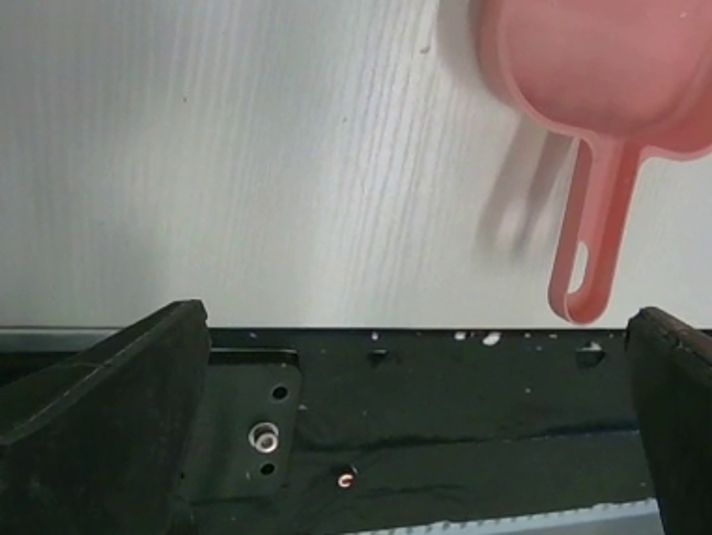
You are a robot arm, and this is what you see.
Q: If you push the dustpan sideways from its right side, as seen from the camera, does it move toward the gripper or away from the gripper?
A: toward the gripper
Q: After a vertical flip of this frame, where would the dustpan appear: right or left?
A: right
